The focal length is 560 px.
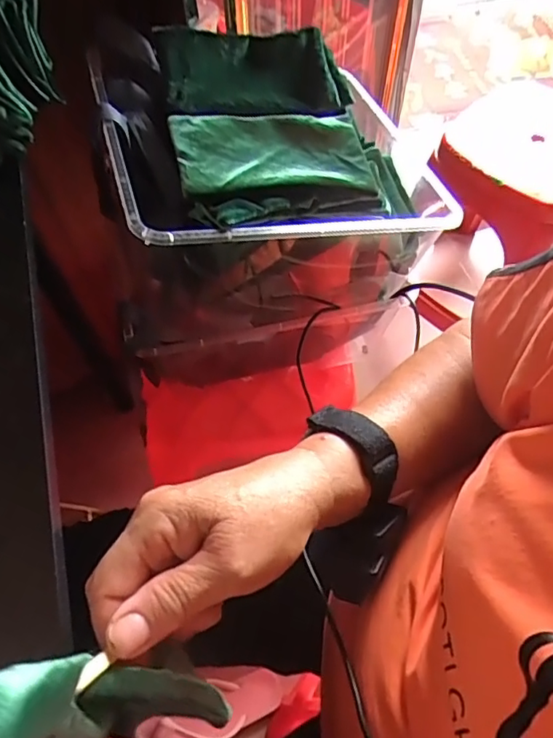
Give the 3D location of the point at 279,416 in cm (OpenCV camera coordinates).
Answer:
(0.3, 5.7, 65.9)

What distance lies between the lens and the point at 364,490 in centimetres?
30.0

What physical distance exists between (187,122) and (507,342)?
12.37 inches

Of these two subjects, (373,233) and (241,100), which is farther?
(241,100)

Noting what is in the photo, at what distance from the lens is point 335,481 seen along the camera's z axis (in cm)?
28.6

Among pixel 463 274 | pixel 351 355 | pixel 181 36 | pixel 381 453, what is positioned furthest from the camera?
pixel 463 274

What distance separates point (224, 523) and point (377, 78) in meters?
1.094

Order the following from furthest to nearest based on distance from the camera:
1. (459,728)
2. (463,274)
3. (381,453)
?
(463,274) → (381,453) → (459,728)

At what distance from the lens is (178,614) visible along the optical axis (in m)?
0.235

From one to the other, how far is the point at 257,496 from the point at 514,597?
0.374 ft

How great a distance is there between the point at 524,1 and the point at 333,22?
1.283 m

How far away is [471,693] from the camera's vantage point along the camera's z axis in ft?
0.716

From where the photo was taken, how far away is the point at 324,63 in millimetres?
532

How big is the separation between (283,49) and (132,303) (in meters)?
0.287

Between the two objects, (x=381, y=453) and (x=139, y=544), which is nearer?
(x=139, y=544)

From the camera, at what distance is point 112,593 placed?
0.239 m

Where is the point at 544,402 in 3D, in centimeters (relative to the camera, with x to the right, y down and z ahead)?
(11.5, 1.4, 23.9)

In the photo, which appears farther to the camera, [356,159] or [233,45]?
[233,45]

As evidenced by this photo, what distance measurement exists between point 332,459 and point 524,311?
13.1 cm

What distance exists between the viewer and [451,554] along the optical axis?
0.817 feet

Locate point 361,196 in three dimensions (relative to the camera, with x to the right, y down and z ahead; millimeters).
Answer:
(74, -149, 480)

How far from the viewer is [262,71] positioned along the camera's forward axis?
0.527 meters

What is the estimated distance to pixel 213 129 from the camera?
17.97 inches
